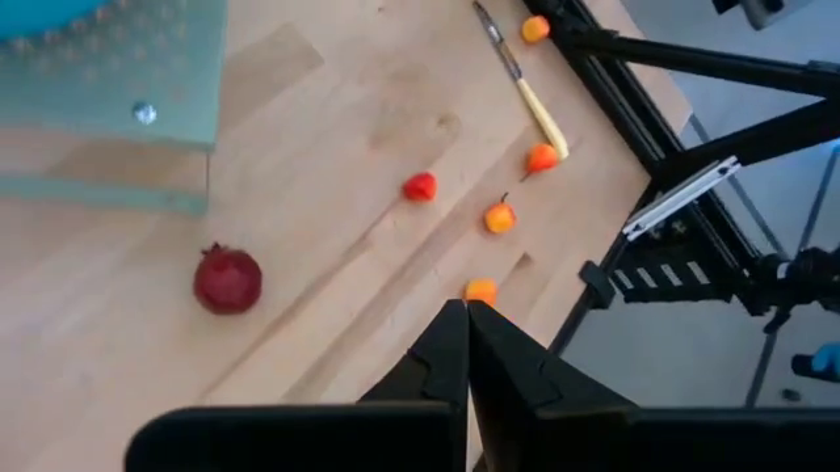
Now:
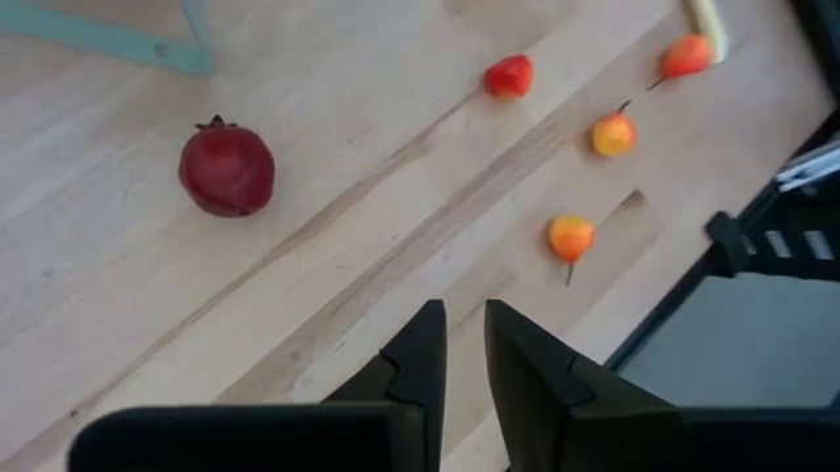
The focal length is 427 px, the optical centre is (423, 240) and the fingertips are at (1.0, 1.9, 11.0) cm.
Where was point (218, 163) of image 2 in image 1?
[222, 278]
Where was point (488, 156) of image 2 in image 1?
[413, 244]
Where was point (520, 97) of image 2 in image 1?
[429, 201]
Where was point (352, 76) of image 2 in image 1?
[308, 201]
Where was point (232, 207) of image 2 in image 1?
[234, 307]
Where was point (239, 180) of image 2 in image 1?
[239, 288]
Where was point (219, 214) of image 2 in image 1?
[224, 312]
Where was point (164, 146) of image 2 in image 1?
[176, 268]
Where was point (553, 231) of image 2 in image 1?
[468, 292]
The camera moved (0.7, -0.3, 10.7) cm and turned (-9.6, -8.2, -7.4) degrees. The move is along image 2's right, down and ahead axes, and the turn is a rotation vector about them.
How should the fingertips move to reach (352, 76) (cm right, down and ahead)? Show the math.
Same point in image 1: (308, 201)
Lens distortion: small
Without the rotation = (308, 201) rotated by (9.6, 8.2, 7.4) degrees = (379, 118)
Disparity in y = 118 - 76 = 42 px
Pixels from centre = 118 - 240 = -122 px
Depth = (focal length * move down - pixels from centre * move ahead) / disparity = (427 * (-0.3) - (-122) * 10.7) / 42 = (-128.1 - (-1305.4)) / 42 = 1177.3 / 42 = 28.0 cm
Right of the camera = (x - centre x) * depth / focal length = (352 - 423) * 28.0 / 427 = -4.7 cm
Down from the camera = (y - centre y) * depth / focal length = (76 - 240) * 28.0 / 427 = -10.8 cm
From the fingertips = (right, down, depth) - fingertips = (-4.7, -10.8, 28.0) - (1.0, 1.9, 11.0) = (-5.7, -12.7, 17.0) cm
Between the fingers? no
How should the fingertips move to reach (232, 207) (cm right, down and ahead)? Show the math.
Same point in image 1: (234, 307)
Lens distortion: small
Without the rotation = (234, 307) rotated by (9.6, 8.2, 7.4) degrees = (302, 214)
Disparity in x = 302 - 232 = 70 px
Pixels from centre = 302 - 423 = -121 px
Depth = (focal length * move right - pixels from centre * move ahead) / disparity = (427 * 0.7 - (-121) * 10.7) / 70 = (298.9 - (-1294.7)) / 70 = 1593.6 / 70 = 22.8 cm
Right of the camera = (x - centre x) * depth / focal length = (232 - 423) * 22.8 / 427 = -10.2 cm
Down from the camera = (y - centre y) * depth / focal length = (207 - 240) * 22.8 / 427 = -1.8 cm
From the fingertips = (right, down, depth) - fingertips = (-10.2, -1.8, 22.8) - (1.0, 1.9, 11.0) = (-11.2, -3.7, 11.8) cm
Between the fingers? no
